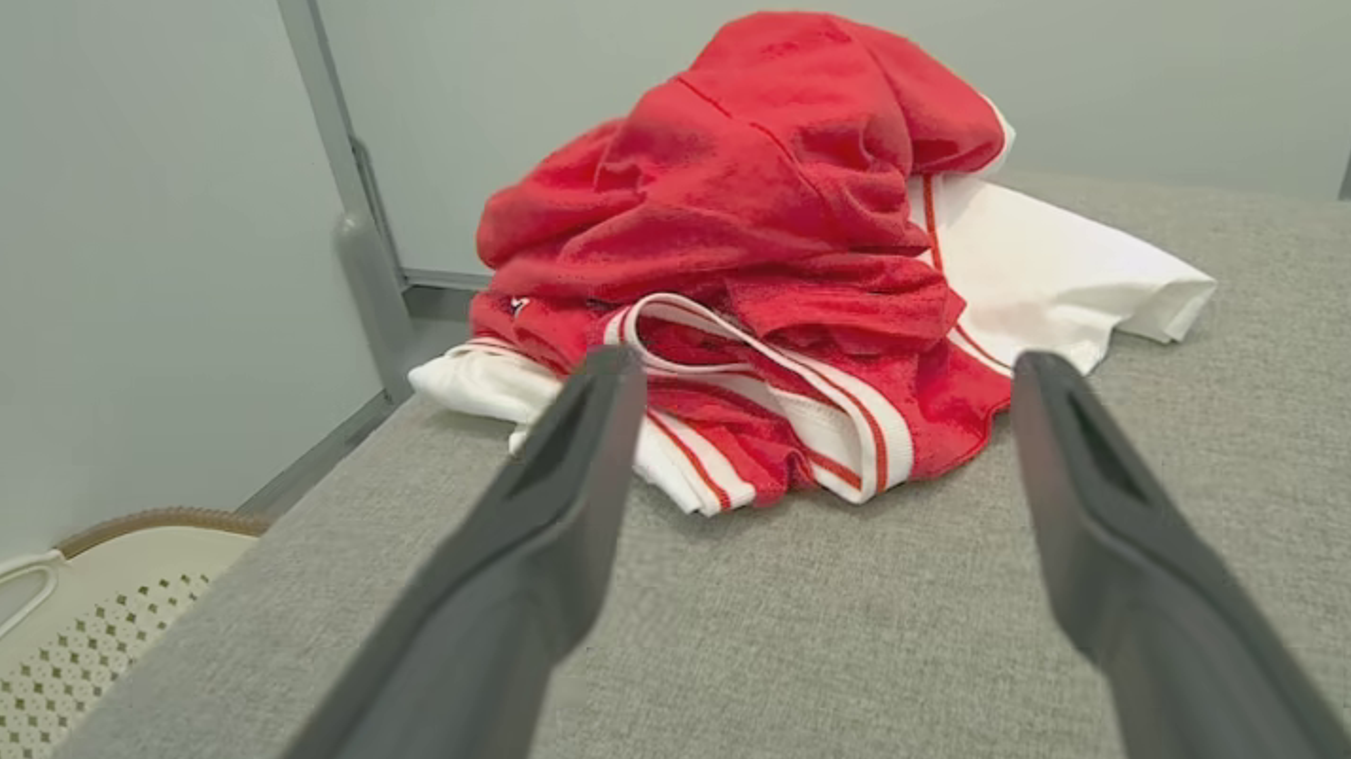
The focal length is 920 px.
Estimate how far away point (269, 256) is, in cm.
69.9
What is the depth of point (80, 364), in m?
0.58
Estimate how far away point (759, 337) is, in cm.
29.0
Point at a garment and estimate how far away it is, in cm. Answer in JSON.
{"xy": [769, 233], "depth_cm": 28.0}
